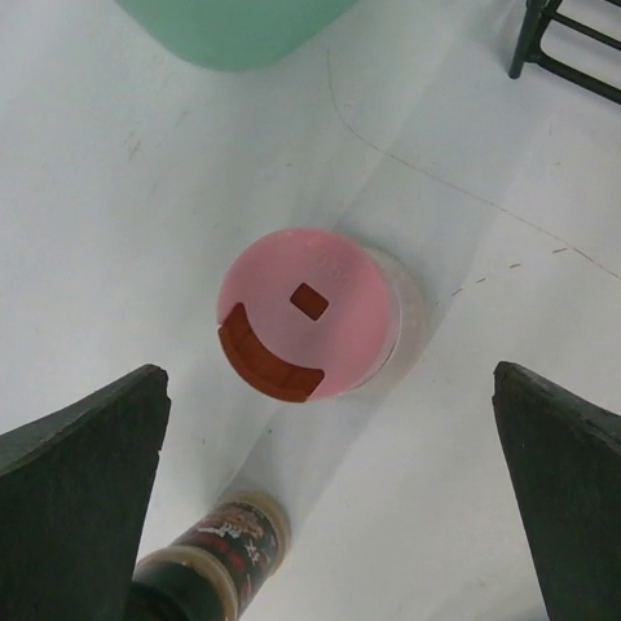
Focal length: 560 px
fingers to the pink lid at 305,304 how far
0.021 m
